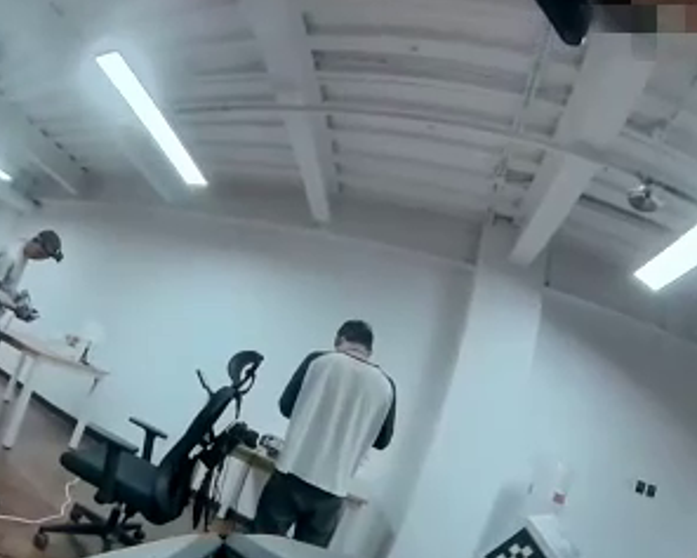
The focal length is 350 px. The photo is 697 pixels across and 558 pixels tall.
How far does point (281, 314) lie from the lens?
9.452ft

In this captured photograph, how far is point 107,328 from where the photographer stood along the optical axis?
9.600 ft

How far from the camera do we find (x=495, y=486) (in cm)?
217.0

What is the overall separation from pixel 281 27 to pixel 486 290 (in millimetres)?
2101

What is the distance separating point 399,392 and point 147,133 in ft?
9.732

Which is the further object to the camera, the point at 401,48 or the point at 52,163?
the point at 52,163

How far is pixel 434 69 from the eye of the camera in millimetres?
1941

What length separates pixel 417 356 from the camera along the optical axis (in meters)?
2.705

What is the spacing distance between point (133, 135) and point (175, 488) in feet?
9.541

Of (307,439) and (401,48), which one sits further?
(401,48)

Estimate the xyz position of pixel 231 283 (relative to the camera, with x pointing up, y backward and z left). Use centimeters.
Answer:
(-2.3, -301.3, 100.4)

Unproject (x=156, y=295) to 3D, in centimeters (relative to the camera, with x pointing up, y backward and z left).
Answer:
(-11.3, -302.6, 178.8)

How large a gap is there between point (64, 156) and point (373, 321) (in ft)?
13.019

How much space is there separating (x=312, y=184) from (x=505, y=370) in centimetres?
188.0

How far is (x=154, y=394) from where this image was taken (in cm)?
266.3

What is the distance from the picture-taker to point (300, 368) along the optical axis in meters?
1.524

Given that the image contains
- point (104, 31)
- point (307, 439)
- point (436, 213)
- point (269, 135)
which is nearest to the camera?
point (307, 439)

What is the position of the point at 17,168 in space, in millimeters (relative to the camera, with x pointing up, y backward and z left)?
(1749, -3398, 4205)

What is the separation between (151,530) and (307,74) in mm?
2851

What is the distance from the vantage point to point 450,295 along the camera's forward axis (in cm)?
286.2

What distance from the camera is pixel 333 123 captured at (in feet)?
8.107

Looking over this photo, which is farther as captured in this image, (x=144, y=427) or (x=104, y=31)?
(x=104, y=31)

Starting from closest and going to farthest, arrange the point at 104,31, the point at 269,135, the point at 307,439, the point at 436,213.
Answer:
the point at 307,439, the point at 104,31, the point at 269,135, the point at 436,213
